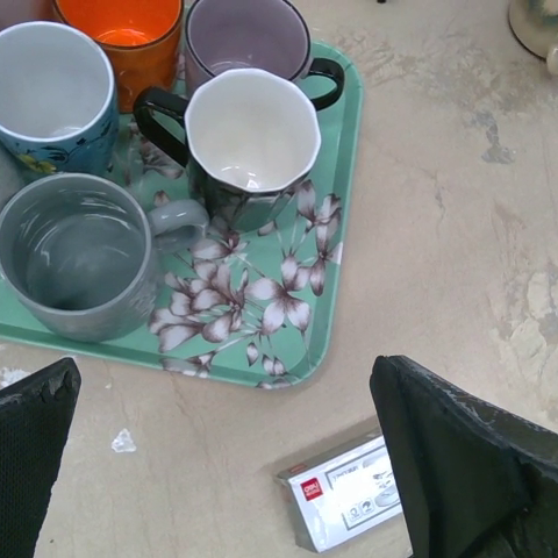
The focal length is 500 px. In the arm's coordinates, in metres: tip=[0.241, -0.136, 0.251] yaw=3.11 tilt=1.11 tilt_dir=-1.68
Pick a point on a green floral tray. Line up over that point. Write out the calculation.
Green floral tray: at (235, 330)
Where the gripper would land: (199, 402)
Gap right in the picture ≈ 0.025 m
Gap up in the picture ≈ 0.055 m
Picture right, in the arm's axes = (cos(yaw), sin(yaw)) = (cos(3.11), sin(3.11)) = (-1.000, 0.032)
Picture up, in the arm's axes = (-sin(yaw), cos(yaw)) = (-0.032, -1.000)
Move = gap right × picture right + gap up × picture up = 0.025 × (-1.000, 0.032) + 0.055 × (-0.032, -1.000) = (-0.027, -0.054) m
Goal = tip + move = (0.241, -0.136) + (-0.027, -0.054) = (0.214, -0.190) m
Distance to move = √((-0.027)² + (-0.054)²) = 0.060 m
Lined up before moving (within 0.02 m)? 0.060 ≥ 0.02, so no
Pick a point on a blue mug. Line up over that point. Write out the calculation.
Blue mug: at (34, 86)
Where the gripper would land: (199, 402)
Gap right in the picture ≈ -0.117 m
Gap up in the picture ≈ 0.189 m
Picture right, in the arm's axes = (cos(yaw), sin(yaw)) = (cos(3.11), sin(3.11)) = (-1.000, 0.032)
Picture up, in the arm's axes = (-sin(yaw), cos(yaw)) = (-0.032, -1.000)
Move = gap right × picture right + gap up × picture up = -0.117 × (-1.000, 0.032) + 0.189 × (-0.032, -1.000) = (0.111, -0.193) m
Goal = tip + move = (0.241, -0.136) + (0.111, -0.193) = (0.352, -0.329) m
Distance to move = √(0.111² + (-0.193)²) = 0.223 m
Lined up before moving (within 0.02 m)? 0.223 ≥ 0.02, so no
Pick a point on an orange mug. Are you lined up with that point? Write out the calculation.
Orange mug: at (133, 26)
Where the gripper would land: (199, 402)
Gap right in the picture ≈ -0.070 m
Gap up in the picture ≈ 0.305 m
Picture right, in the arm's axes = (cos(yaw), sin(yaw)) = (cos(3.11), sin(3.11)) = (-1.000, 0.032)
Picture up, in the arm's axes = (-sin(yaw), cos(yaw)) = (-0.032, -1.000)
Move = gap right × picture right + gap up × picture up = -0.070 × (-1.000, 0.032) + 0.305 × (-0.032, -1.000) = (0.060, -0.307) m
Goal = tip + move = (0.241, -0.136) + (0.060, -0.307) = (0.301, -0.443) m
Distance to move = √(0.060² + (-0.307)²) = 0.313 m
Lined up (within 0.02 m)? 0.313 ≥ 0.02, so no
